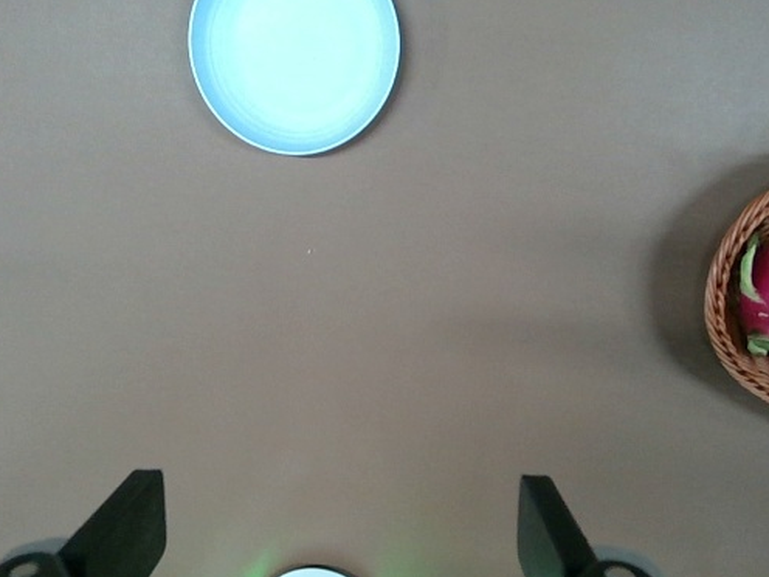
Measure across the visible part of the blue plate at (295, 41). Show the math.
Actual size: about 19.9 cm
Edges: (188, 42), (400, 42)
Size in the image = 400 - 188 = 212 px
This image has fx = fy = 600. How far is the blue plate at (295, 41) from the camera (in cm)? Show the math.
Distance = focal length * actual size / size in the image = 600 * 19.9 / 212 = 56.3 cm
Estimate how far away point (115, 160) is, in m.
0.615
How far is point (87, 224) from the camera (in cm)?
63.4
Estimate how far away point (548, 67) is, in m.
0.571
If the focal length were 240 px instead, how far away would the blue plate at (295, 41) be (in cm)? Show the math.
Distance = focal length * actual size / size in the image = 240 * 19.9 / 212 = 22.5 cm
